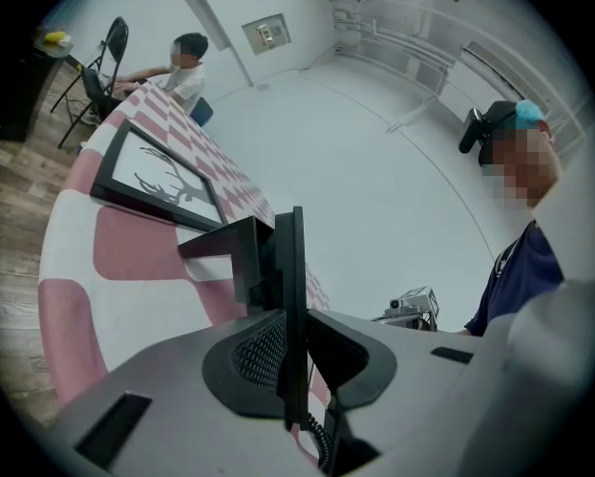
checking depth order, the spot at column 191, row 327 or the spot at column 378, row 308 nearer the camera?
the spot at column 191, row 327
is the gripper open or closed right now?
mostly closed, around something black
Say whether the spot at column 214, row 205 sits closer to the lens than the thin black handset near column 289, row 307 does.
no
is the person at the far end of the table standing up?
no, sitting
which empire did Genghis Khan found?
the Mongol Empire
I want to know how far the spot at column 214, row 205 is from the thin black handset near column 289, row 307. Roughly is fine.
23 cm
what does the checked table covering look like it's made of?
It looks like cloth.
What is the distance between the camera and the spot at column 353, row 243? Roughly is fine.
92 cm
